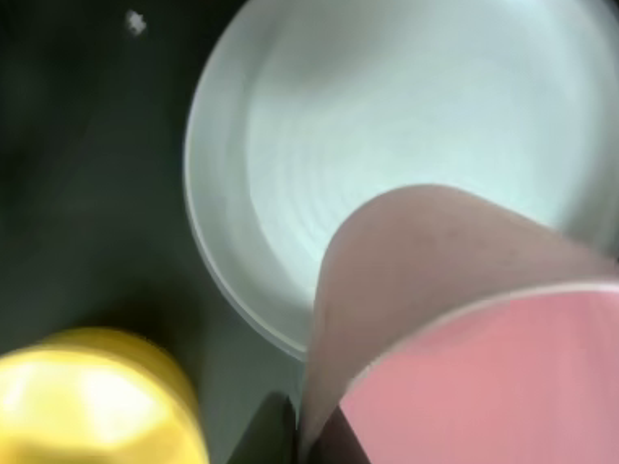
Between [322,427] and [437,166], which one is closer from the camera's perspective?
[322,427]

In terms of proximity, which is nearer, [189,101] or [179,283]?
[189,101]

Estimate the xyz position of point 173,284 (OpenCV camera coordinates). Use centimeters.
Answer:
(-6.2, 2.4, 23.8)

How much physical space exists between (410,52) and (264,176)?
0.255 feet

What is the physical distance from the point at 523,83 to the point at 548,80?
0.01 meters

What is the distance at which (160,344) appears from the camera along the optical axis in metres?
0.25

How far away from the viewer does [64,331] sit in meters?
0.24

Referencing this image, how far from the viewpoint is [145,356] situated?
23.3 centimetres

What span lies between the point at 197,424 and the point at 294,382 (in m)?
0.06

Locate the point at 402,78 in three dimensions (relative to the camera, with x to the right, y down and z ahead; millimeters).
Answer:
(38, -63, 215)

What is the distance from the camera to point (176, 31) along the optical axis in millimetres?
206

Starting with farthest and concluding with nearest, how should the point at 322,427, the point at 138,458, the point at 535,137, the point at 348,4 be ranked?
the point at 138,458 > the point at 535,137 > the point at 348,4 > the point at 322,427

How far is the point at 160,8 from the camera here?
203mm

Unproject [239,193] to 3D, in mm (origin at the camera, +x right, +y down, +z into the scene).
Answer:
(-29, -16, 220)

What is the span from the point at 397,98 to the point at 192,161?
0.287ft

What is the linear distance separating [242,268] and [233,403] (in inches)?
3.02

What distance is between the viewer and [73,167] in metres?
0.22

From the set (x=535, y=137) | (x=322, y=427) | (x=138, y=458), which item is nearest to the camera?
(x=322, y=427)

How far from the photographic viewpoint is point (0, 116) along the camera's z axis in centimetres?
21.1

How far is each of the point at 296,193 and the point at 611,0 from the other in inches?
5.88

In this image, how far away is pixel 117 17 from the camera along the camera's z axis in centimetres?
20.3

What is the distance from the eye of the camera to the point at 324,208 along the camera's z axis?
9.05 inches

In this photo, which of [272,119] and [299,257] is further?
[299,257]
